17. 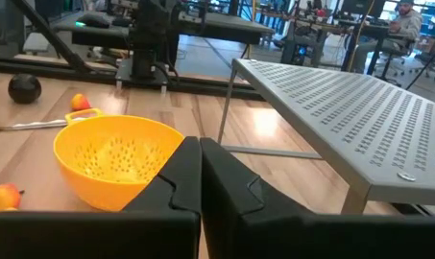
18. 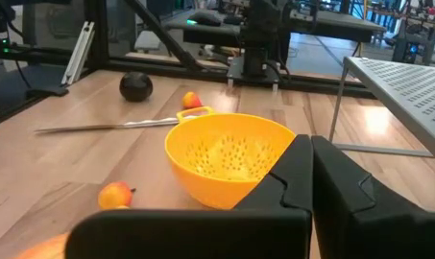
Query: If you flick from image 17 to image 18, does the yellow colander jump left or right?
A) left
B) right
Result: B)
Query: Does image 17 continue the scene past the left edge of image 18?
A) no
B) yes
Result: A)
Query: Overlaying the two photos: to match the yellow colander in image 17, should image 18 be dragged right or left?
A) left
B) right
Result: A)
